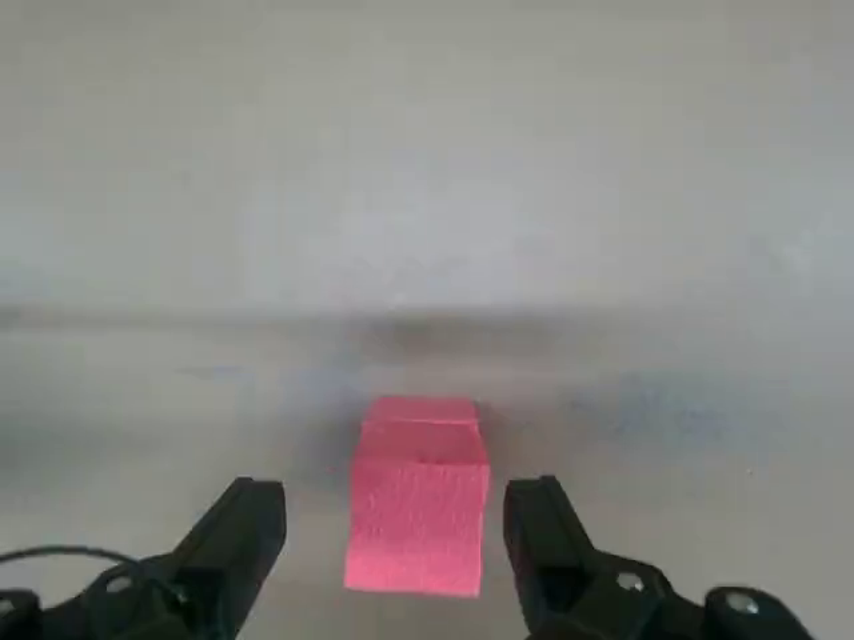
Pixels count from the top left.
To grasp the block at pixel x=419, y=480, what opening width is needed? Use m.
0.057 m.
